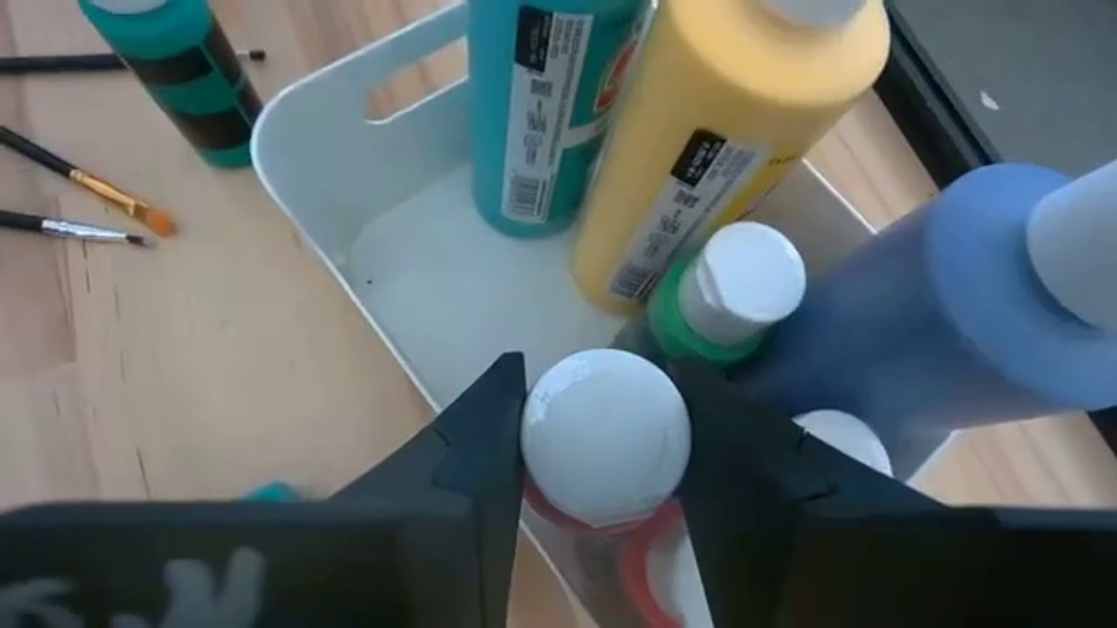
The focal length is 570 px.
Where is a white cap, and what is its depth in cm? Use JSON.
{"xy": [606, 421], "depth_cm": 8.5}
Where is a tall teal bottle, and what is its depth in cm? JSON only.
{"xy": [164, 34], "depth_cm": 17.6}
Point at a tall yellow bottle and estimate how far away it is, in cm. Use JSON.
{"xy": [758, 67], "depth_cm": 11.2}
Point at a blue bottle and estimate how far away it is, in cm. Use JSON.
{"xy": [948, 334], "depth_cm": 10.7}
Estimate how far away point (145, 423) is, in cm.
20.5
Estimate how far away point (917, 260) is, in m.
0.114
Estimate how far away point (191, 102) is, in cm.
20.2
